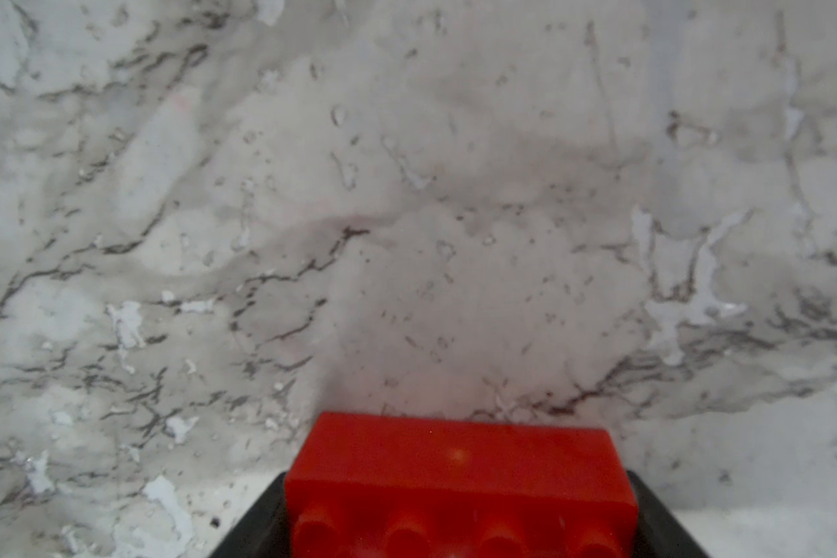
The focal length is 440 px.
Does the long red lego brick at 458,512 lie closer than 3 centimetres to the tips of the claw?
Yes.
